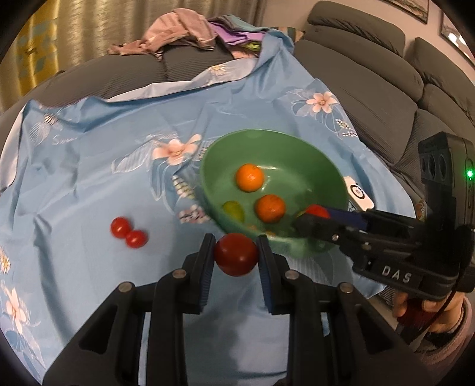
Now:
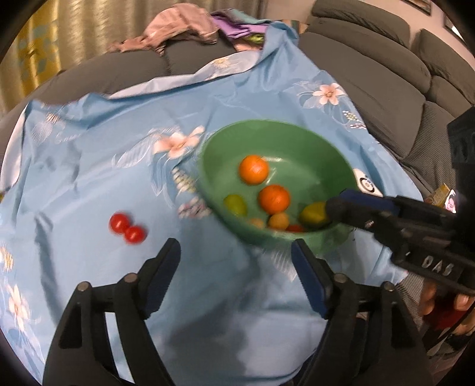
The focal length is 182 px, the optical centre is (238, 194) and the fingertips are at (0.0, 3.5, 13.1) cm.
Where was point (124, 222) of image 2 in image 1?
[125, 227]
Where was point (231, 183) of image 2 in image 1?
[229, 190]
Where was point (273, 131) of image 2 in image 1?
[268, 140]
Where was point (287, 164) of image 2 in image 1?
[281, 172]
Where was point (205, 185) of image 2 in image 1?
[204, 192]
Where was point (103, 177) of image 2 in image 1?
[102, 182]
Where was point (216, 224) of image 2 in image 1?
[214, 229]
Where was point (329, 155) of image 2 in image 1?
[321, 163]
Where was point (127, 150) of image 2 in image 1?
[126, 155]
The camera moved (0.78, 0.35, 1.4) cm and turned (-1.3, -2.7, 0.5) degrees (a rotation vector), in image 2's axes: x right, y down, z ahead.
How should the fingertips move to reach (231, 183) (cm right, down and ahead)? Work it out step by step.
In image 1: (229, 190)
Lens distortion: small
Corrected for the turn = (229, 190) rotated by (1.3, 2.7, -0.5) degrees = (238, 186)
Disparity in x = 238 − 231 = 7 px, too small to triangulate
Estimated depth ≈ 27.2 cm
Right of the camera ≈ -0.9 cm
Down from the camera ≈ -1.6 cm
From the fingertips = (right, down, depth) − fingertips = (-0.9, -1.6, 27.2) − (0.0, 3.5, 13.1) = (-0.9, -5.1, 14.1) cm
Is that point where the fingertips would close? no
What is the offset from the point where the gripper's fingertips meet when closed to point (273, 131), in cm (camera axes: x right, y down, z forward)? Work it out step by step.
In image 1: (268, 140)
Lens distortion: small
Corrected for the turn = (268, 140) rotated by (1.3, 2.7, -0.5) degrees = (277, 135)
Disparity in x = 277 − 273 = 4 px, too small to triangulate
Estimated depth ≈ 28.3 cm
Right of the camera ≈ 5.8 cm
Down from the camera ≈ -10.4 cm
From the fingertips = (right, down, depth) − fingertips = (5.8, -10.4, 28.3) − (0.0, 3.5, 13.1) = (5.8, -13.9, 15.2) cm
Is that point where the fingertips would close? no
